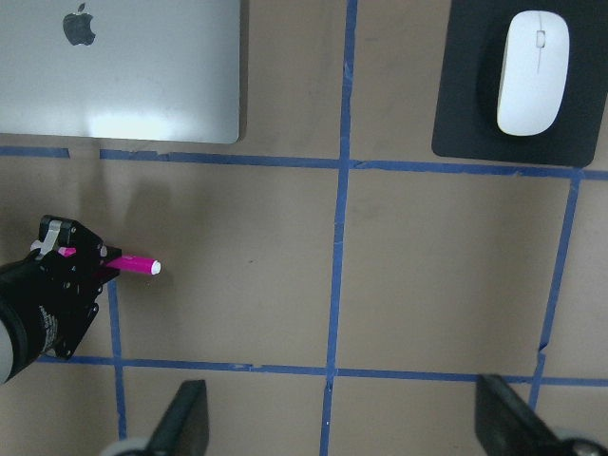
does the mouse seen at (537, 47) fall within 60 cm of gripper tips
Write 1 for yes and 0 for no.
1

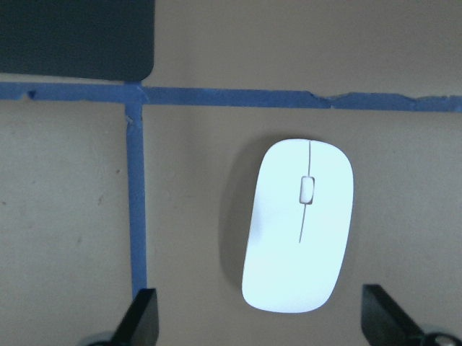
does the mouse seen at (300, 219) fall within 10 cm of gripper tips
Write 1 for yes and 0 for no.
1

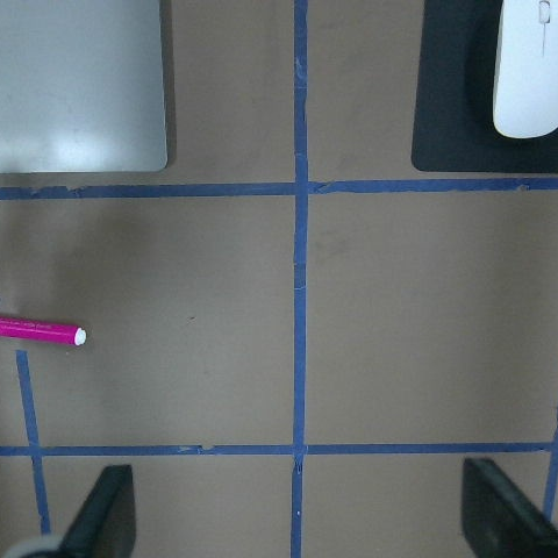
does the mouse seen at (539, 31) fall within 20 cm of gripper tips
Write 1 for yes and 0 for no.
0

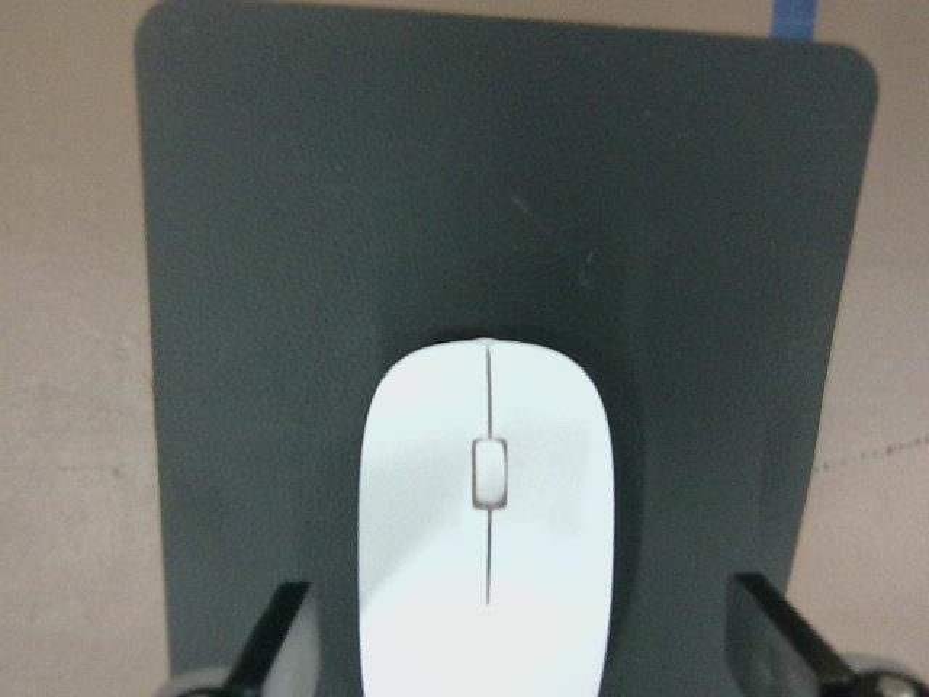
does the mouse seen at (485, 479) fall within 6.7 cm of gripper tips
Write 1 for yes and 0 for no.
1

